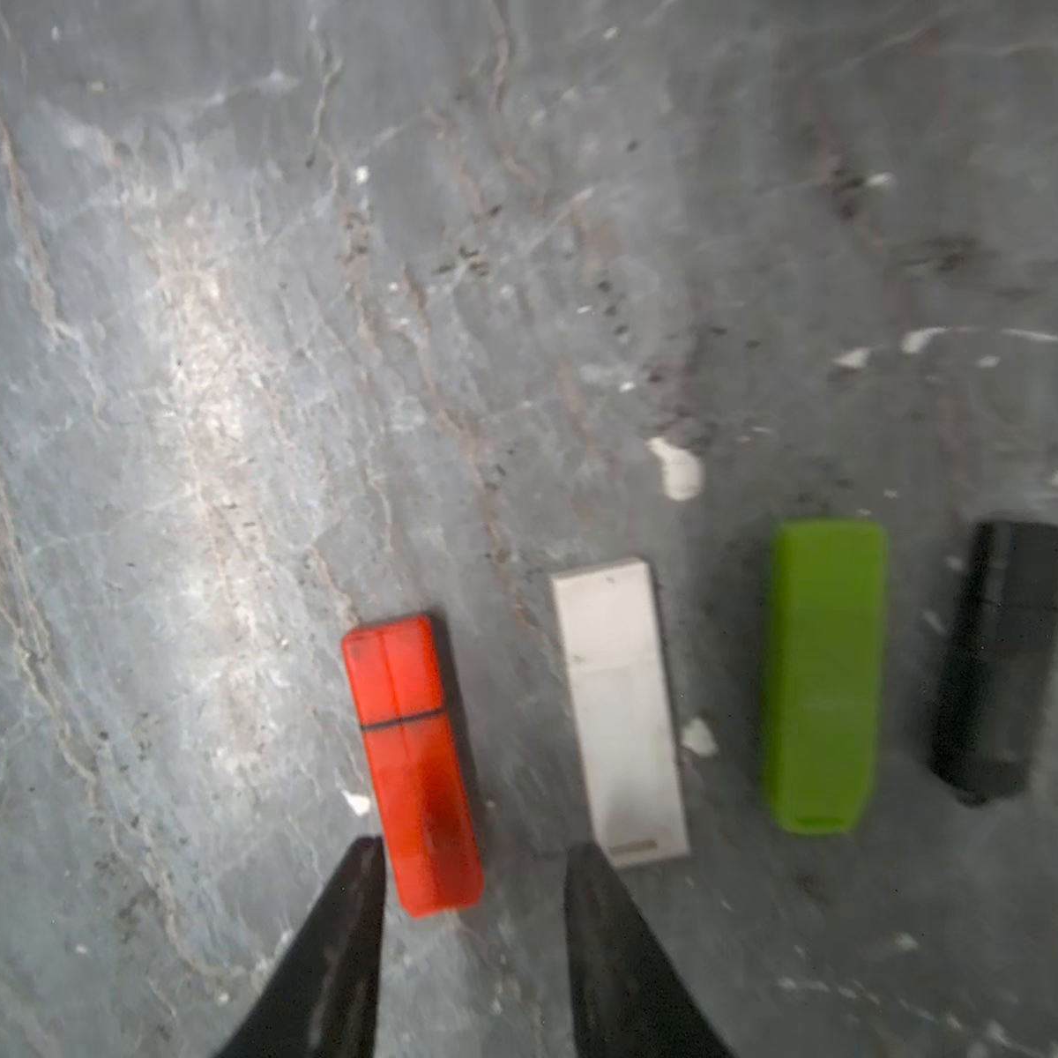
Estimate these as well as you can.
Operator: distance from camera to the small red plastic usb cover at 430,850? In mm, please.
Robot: Estimated at 115 millimeters.
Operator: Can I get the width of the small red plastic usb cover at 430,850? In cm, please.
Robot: Approximately 1.6 centimeters.
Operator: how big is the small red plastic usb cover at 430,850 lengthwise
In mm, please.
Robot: It's 55 millimeters long.
